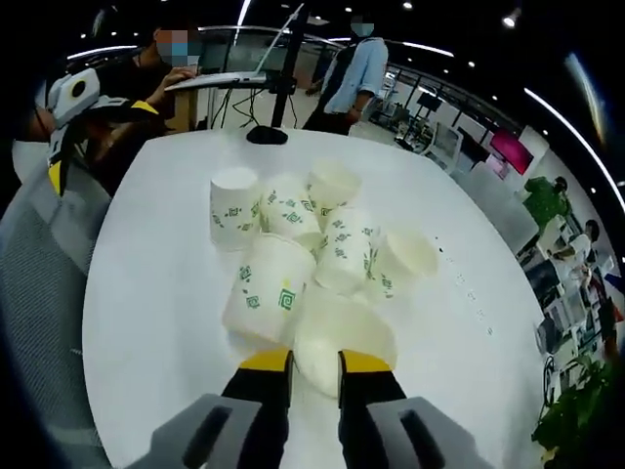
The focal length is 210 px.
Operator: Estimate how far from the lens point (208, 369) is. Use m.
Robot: 0.15 m
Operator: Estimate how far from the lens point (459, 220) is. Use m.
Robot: 0.52 m
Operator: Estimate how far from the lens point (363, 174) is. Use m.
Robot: 0.48 m
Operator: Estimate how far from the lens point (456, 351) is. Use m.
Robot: 0.23 m
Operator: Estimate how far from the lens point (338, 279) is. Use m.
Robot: 0.22 m
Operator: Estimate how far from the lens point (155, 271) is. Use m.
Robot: 0.19 m
